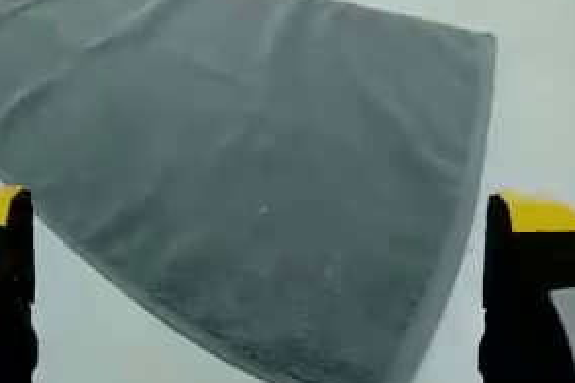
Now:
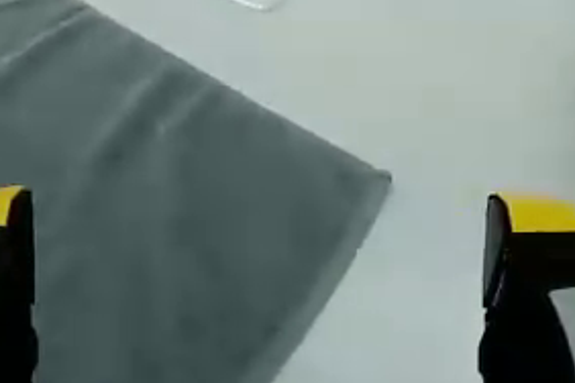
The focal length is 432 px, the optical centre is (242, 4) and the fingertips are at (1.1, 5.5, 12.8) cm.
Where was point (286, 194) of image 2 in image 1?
[429, 55]
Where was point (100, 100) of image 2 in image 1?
[250, 25]
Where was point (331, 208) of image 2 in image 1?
[464, 59]
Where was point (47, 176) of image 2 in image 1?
[224, 83]
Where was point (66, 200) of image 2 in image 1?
[260, 90]
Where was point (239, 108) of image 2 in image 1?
[369, 13]
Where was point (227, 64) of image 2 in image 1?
out of view
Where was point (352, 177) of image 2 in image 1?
[468, 39]
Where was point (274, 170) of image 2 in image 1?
[413, 43]
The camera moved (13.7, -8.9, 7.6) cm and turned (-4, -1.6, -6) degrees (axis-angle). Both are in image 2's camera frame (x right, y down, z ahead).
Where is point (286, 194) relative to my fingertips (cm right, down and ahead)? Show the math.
In image 1: (429, 55)
Lens distortion: too large to triangulate
Depth by eye ≈ 26.5 cm
Right of the camera ≈ 2.9 cm
Down from the camera ≈ 12.6 cm
From the fingertips = (right, down, depth) - fingertips = (2.9, 12.6, 26.5) - (1.1, 5.5, 12.8) = (1.8, 7.1, 13.7) cm
Between the fingers? no
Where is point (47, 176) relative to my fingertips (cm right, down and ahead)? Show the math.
In image 1: (224, 83)
Lens distortion: too large to triangulate
Depth by eye ≈ 27.5 cm
Right of the camera ≈ -14.3 cm
Down from the camera ≈ 12.6 cm
From the fingertips = (right, down, depth) - fingertips = (-14.3, 12.6, 27.5) - (1.1, 5.5, 12.8) = (-15.4, 7.1, 14.7) cm
Between the fingers? no
